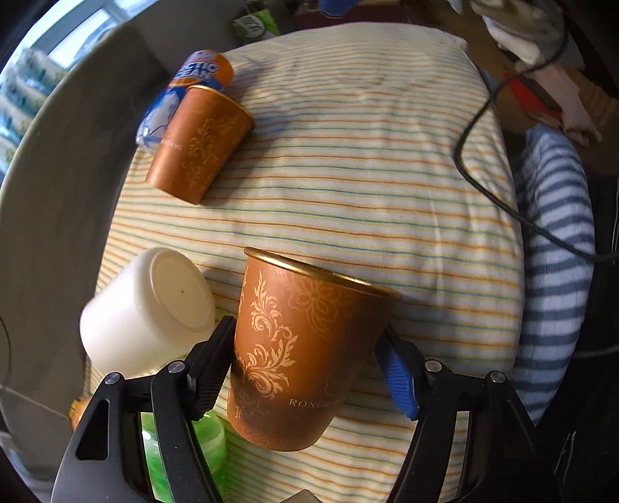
Query: please estimate depth for the spot at pixel column 429, row 180
Result: 13.2 cm.
Query: please estimate depth for the white jar seen at column 147, row 309
Result: 9.9 cm.
Query: please estimate depth for the striped mattress seen at column 368, row 154
Result: 14.8 cm.
Query: please estimate depth for the spot at pixel column 421, row 288
Result: 12.0 cm.
Query: please estimate depth for the spot at pixel column 388, row 315
Result: 8.3 cm.
Query: please estimate depth for the spot at pixel column 319, row 206
Result: 15.0 cm.
